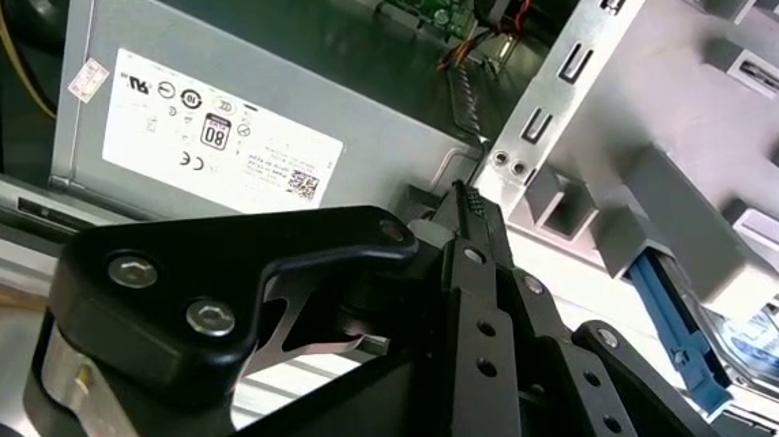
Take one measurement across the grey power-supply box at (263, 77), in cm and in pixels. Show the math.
Physical size ≈ 14.7 cm
Edge pixels: (61, 87), (435, 70)
Size in pixels = √((435 - 61)² + (87 - 70)²) = 374 px
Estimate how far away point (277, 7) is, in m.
0.220
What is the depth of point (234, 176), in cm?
19.6
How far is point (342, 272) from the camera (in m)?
0.102
